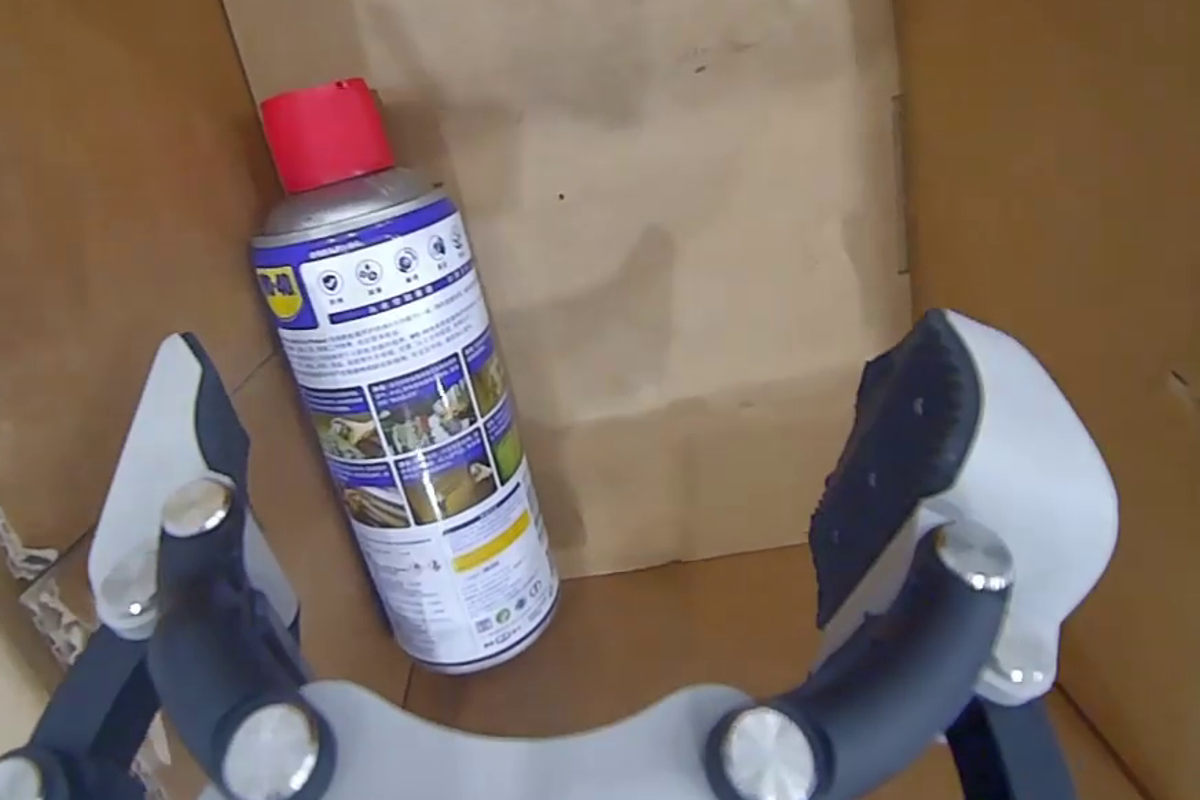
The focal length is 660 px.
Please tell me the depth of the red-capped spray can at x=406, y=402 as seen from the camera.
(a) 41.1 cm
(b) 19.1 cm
(b) 19.1 cm
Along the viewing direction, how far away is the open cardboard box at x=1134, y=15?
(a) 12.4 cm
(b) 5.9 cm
(a) 12.4 cm
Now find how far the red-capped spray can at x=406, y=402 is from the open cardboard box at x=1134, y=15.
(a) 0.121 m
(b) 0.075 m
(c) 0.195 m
(c) 0.195 m
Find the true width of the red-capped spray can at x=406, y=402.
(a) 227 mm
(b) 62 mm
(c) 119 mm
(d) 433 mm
(b) 62 mm
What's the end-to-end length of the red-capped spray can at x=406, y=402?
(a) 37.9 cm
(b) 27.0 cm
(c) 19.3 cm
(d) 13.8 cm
(c) 19.3 cm
